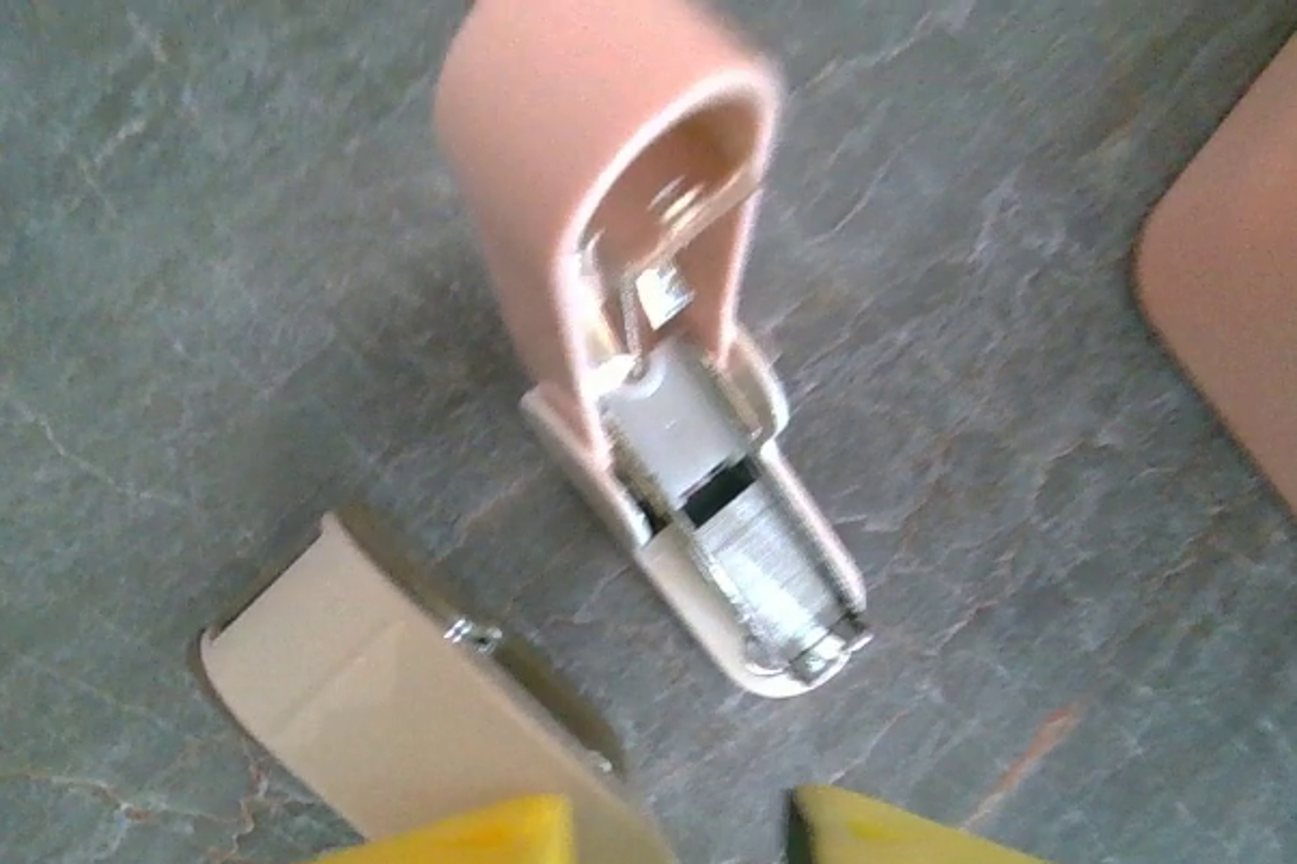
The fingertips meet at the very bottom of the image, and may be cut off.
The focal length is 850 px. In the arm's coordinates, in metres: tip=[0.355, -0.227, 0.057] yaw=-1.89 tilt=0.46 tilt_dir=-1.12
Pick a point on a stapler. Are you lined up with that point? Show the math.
Stapler: pixel (712, 518)
Going straight down, the gripper lands at: (655, 813)
Offset right in the image ~ 0.016 m
Offset up in the image ~ 0.031 m
Image right, in the arm's axes = (cos(yaw), sin(yaw)) = (cos(-1.89), sin(-1.89)) = (-0.314, -0.949)
Image up, in the arm's axes = (-sin(yaw), cos(yaw)) = (0.949, -0.314)
Move = offset right * image right + offset up * image up = 0.016 * (-0.314, -0.949) + 0.031 * (0.949, -0.314) = (0.024, -0.025) m
Goal = tip + move = (0.355, -0.227) + (0.024, -0.025) = (0.379, -0.252) m
Distance to move = sqrt(0.024**2 + (-0.025)**2) = 0.035 m
Lined up (within 0.02 m)? 0.035 >= 0.02, so no
